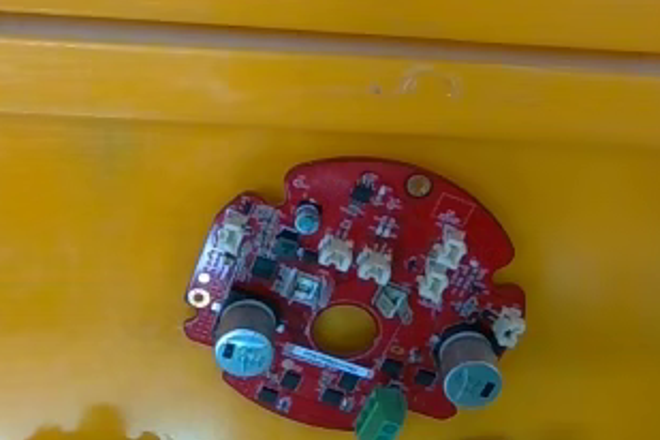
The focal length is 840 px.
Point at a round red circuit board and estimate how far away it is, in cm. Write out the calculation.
Pixel: (417, 255)
Edge pixels: (189, 293), (522, 293)
Span in pixels = 522 - 189 = 333 px
Actual span ≈ 9.3 cm
Depth = focal length * actual span / span in pixels = 840 * 9.3 / 333 = 23.5 cm
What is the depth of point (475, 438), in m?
0.264
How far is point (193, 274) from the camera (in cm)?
23.9
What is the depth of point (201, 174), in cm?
22.9
